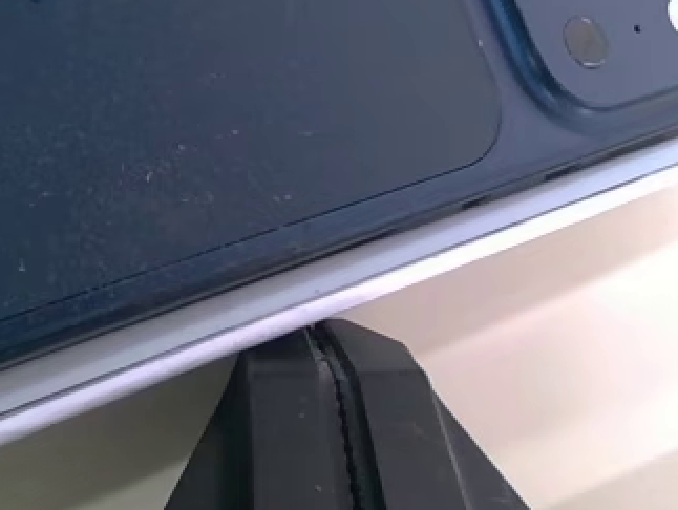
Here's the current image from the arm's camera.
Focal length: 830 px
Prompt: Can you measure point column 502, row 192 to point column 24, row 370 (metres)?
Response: 0.054

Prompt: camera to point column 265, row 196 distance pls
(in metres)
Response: 0.081

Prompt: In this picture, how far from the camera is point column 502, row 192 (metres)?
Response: 0.094

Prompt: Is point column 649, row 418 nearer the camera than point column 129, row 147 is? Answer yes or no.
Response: No.

